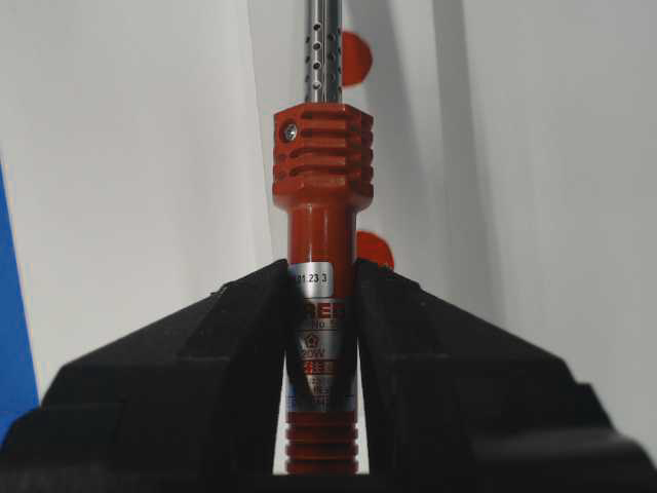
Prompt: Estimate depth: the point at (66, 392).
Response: 7.8 cm

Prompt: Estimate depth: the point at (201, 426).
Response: 7.1 cm

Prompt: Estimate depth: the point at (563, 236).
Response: 21.4 cm

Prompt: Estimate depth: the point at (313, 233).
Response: 15.3 cm

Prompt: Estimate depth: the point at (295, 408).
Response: 14.9 cm

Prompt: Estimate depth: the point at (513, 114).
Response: 21.0 cm

